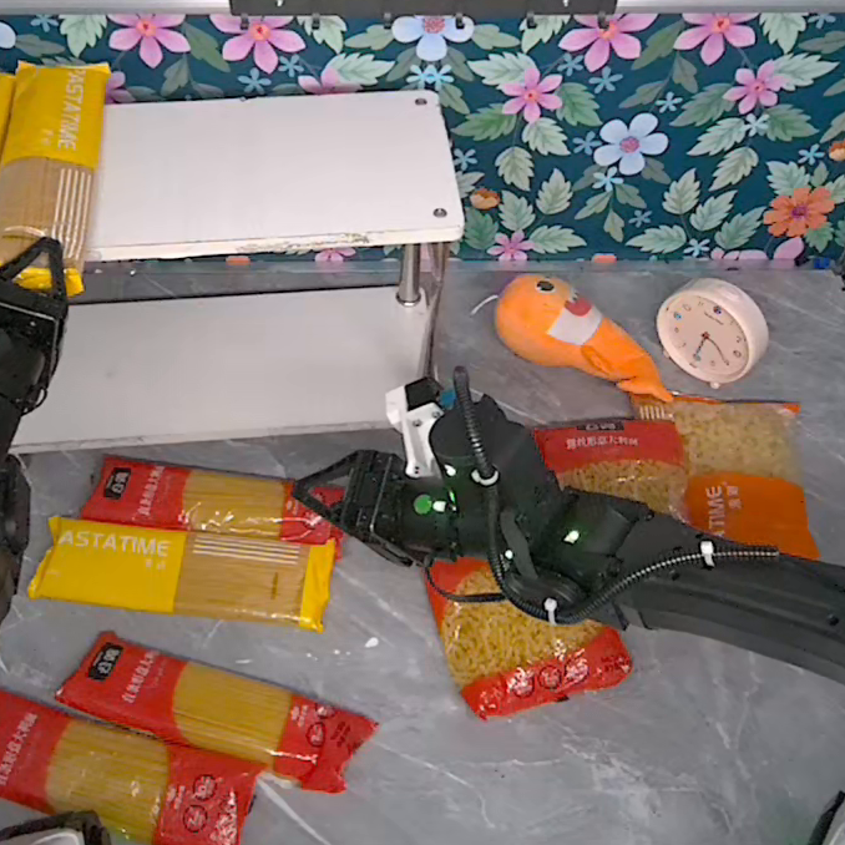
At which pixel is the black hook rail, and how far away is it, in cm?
(314, 4), 93.5 cm
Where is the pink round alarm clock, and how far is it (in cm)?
(716, 329), 105.7 cm
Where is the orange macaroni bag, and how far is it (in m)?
(742, 475), 0.983 m
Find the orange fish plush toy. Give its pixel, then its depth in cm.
(537, 312), 106.6 cm
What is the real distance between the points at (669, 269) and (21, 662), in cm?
93.3
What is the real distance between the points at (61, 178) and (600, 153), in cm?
66.0
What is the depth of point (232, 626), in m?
0.921
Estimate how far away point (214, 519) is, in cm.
97.6
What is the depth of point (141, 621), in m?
0.924
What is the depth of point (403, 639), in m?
0.914
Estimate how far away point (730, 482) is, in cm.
97.4
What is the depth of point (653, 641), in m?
0.912
